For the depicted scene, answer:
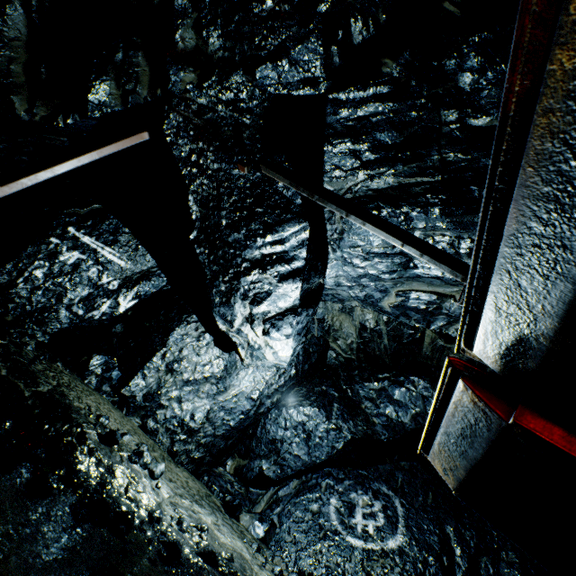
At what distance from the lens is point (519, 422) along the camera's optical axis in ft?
4.75

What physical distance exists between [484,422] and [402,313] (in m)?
5.55

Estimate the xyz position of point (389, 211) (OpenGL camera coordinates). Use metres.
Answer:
(1.76, 1.34, -5.01)

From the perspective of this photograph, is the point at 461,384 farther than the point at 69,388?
No

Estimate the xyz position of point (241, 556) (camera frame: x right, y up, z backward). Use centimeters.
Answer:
(-75, -436, -468)

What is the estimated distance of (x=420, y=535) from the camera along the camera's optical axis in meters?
6.61

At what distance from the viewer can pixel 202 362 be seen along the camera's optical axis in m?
7.72

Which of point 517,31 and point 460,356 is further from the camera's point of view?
point 460,356

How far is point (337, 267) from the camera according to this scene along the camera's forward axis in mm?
6484

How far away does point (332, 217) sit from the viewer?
553 cm

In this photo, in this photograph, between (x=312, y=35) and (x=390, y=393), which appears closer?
(x=312, y=35)

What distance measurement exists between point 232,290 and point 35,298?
4420 millimetres

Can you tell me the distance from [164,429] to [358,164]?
7.46 m

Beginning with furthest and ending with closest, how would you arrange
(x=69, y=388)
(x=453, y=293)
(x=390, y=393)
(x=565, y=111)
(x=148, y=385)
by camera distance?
(x=390, y=393), (x=148, y=385), (x=453, y=293), (x=69, y=388), (x=565, y=111)

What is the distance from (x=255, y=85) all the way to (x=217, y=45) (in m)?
0.50

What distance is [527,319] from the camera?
1226 mm

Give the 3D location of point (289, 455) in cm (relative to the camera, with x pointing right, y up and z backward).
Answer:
(4, -488, -838)

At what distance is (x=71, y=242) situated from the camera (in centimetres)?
634

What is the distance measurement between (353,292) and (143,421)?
6.01 m

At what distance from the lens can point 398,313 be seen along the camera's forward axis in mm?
7027

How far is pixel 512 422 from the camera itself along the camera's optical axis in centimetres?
148

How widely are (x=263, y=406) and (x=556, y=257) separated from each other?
8599 millimetres

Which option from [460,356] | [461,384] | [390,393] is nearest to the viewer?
[461,384]
